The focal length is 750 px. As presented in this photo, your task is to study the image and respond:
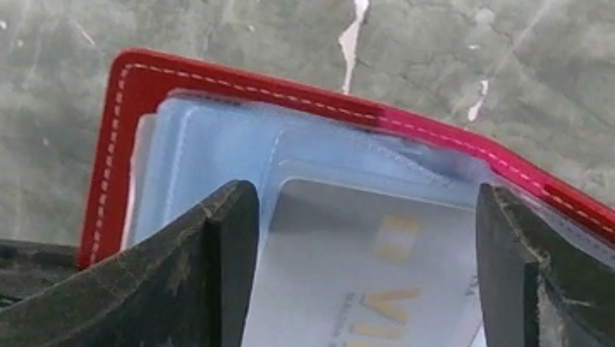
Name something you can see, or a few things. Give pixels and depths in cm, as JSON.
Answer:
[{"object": "silver VIP credit card", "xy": [358, 322], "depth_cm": 17.5}]

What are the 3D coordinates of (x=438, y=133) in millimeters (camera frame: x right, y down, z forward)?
(30, -9, 169)

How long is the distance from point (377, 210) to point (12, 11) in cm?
17.6

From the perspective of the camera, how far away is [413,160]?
0.163 metres

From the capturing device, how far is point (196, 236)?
11.8 centimetres

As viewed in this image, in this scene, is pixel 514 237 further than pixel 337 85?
No

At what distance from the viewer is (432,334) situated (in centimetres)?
18.0

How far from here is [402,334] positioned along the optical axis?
0.586 feet

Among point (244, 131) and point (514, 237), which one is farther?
point (244, 131)

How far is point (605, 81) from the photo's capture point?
147 millimetres

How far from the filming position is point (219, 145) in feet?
0.524

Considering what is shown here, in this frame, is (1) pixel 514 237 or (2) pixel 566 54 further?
(2) pixel 566 54

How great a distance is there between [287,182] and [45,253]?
6.3 cm

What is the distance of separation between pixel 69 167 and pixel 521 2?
18.2cm

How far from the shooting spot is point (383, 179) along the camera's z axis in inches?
6.26

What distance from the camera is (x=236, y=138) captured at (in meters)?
0.159

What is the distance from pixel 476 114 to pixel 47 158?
6.96 inches

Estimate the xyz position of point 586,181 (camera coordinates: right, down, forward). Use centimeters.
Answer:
(6.0, 0.2, 15.6)
